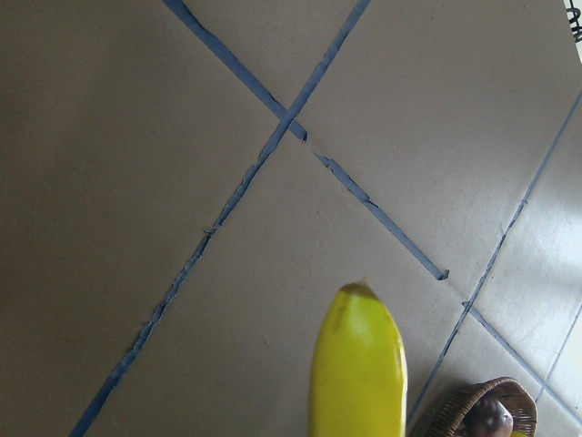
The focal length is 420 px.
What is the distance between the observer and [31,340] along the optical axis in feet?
0.868

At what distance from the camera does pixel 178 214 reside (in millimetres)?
304

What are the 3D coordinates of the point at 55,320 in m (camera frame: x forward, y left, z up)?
(0.271, 0.151, -0.064)

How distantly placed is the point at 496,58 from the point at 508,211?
210 mm

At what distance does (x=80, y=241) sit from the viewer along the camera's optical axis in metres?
0.270

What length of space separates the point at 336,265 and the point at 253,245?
0.099 m

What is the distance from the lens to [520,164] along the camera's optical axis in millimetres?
578

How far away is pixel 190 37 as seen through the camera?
28.4 centimetres

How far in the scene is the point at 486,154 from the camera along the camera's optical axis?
0.525 metres

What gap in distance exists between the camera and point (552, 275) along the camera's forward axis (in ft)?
2.369

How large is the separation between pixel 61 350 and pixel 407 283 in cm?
35.2

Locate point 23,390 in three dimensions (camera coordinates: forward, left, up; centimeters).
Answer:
(26.8, 17.1, -10.8)

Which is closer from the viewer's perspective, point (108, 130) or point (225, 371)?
point (108, 130)

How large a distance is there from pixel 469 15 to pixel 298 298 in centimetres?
34.8

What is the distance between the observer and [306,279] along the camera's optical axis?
1.282ft

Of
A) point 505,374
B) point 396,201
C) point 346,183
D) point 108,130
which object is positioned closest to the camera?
point 108,130

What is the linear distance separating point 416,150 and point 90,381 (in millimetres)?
362

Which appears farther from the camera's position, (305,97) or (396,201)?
(396,201)

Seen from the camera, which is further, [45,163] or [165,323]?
[165,323]

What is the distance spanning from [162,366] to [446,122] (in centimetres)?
37.4

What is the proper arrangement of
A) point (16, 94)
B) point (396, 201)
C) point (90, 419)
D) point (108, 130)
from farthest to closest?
point (396, 201)
point (90, 419)
point (108, 130)
point (16, 94)

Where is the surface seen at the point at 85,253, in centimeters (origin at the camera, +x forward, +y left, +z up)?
(27.3, 13.3, -2.1)

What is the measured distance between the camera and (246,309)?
0.358m
